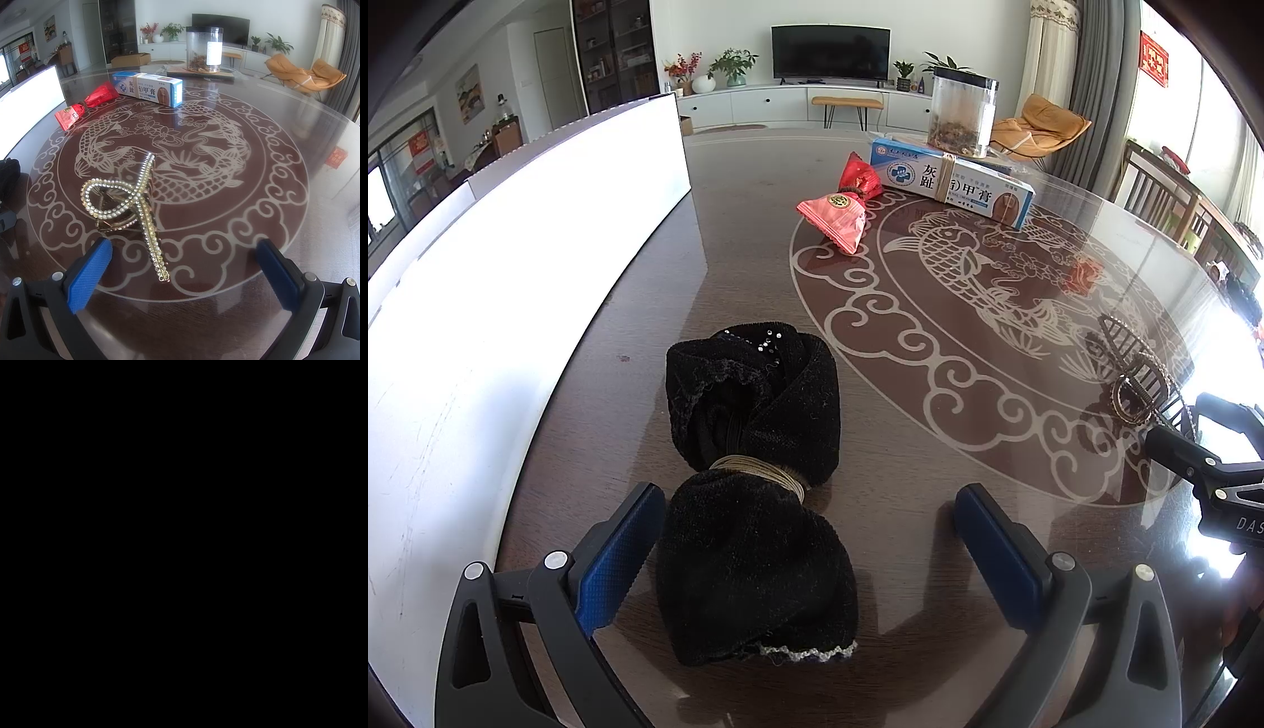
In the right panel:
Please verify whether the lens is less than 200 mm from pixel column 783, row 430. Return JSON.
Answer:
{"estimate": true}
How far off is pixel column 1014, row 428 from whoever took this picture? Use mm. Return JSON.
Answer:
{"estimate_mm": 132}
How distant is pixel column 783, row 430 from pixel column 626, row 481? Use mm. Return JSON.
Answer:
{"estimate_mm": 73}
Kindly provide the distance between pixel column 861, row 476 and pixel column 1014, row 428. Use mm. Return JSON.
Answer:
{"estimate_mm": 74}
Which has the larger depth value, pixel column 580, row 230 or pixel column 861, row 476? Return JSON.
Answer:
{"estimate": "pixel column 580, row 230"}
If I'm looking through this camera, how far away is pixel column 626, row 481? Use mm. Return JSON.
Answer:
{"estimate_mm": 120}
I'd like to know the distance between pixel column 610, row 354 and pixel column 788, row 519. Use mm. Return JSON.
Answer:
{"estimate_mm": 136}
does pixel column 610, row 354 sit further than 80 mm away from the lens
Return JSON.
Answer:
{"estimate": true}
